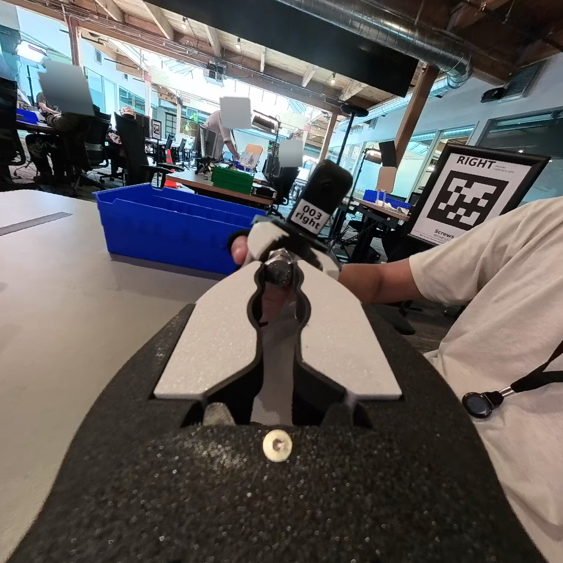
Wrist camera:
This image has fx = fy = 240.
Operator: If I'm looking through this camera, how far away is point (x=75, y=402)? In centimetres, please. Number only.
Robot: 19.2
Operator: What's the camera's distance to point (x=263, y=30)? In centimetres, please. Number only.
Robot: 320.1
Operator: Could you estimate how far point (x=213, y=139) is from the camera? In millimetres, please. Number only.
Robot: 2749
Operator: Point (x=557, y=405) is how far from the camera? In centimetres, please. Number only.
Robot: 27.2
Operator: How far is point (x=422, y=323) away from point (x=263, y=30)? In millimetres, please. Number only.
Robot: 4227
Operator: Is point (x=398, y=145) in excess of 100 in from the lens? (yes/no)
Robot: yes
